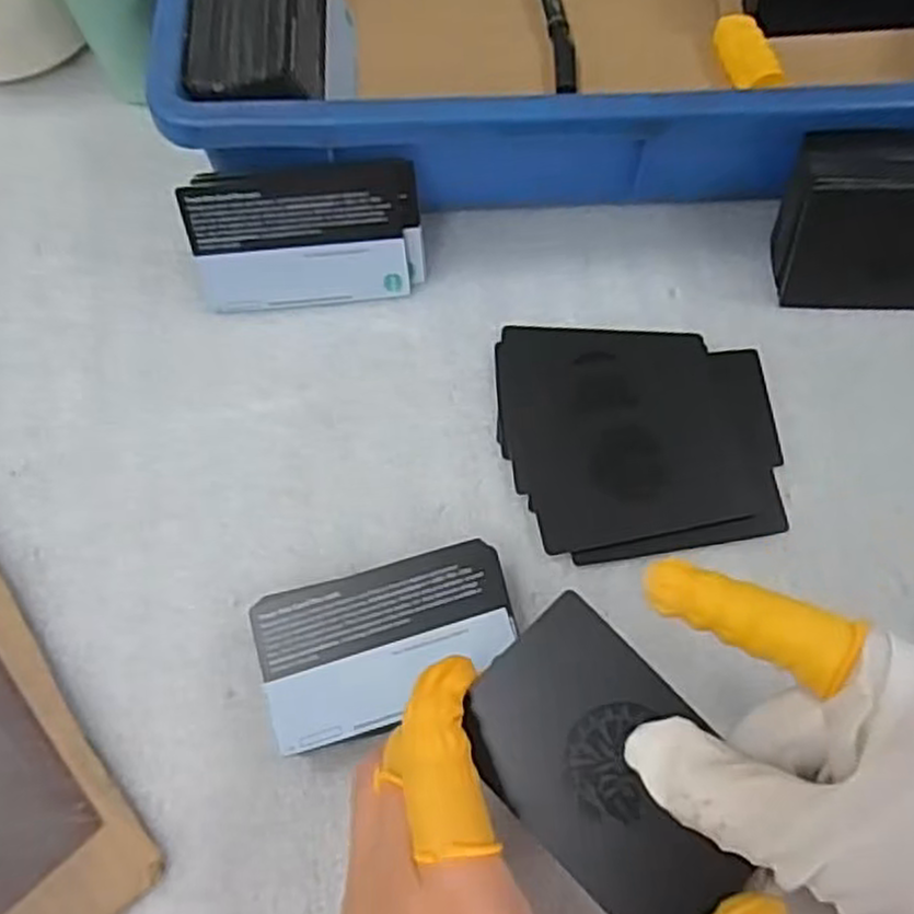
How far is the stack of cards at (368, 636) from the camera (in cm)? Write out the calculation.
Edge pixels: (261, 678), (512, 609)
Real size ≈ 9.2 cm
Apparent size = √((512 - 261)² + (678 - 609)²) = 260 px
Focal length ≈ 820 px
Distance from the camera = focal length · real size / apparent size = 820 · 9.2 / 260 = 29.0 cm
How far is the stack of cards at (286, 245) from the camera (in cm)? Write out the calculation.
Edge pixels: (190, 248), (421, 226)
Real size ≈ 9.5 cm
Apparent size = √((421 - 190)² + (248 - 226)²) = 232 px
Distance from the camera = focal length · real size / apparent size = 820 · 9.5 / 232 = 33.6 cm
